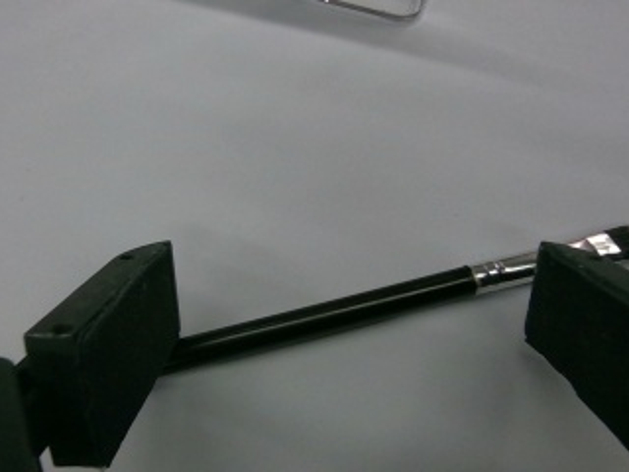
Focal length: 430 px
the point at (x=443, y=439) distance to camera (m) ... 0.09
sensor-to-point at (x=596, y=453) distance (m) ... 0.09
estimated 3D distance, the point at (x=443, y=439) to the point at (x=596, y=453) (m) ... 0.03
